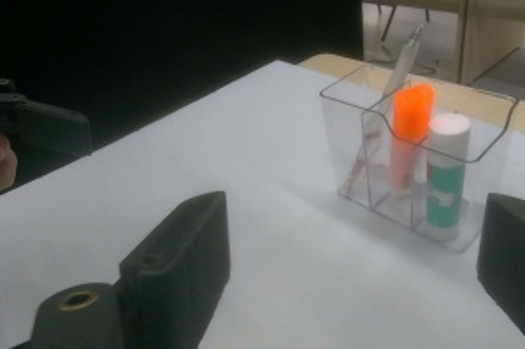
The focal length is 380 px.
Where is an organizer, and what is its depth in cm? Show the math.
Position in the image: (436, 206)
Endpoints: (329, 139), (499, 177)
Span in pixels = sqrt((499 - 329)^2 + (177 - 139)^2) = 174 px
Physical span: about 13.0 cm
Distance = focal length * physical span / span in pixels = 380 * 13.0 / 174 = 28.4 cm
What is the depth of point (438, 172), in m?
0.250
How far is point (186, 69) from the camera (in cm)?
108.2
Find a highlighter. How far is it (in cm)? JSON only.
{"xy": [413, 99], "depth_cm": 24.2}
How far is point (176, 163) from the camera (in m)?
0.429
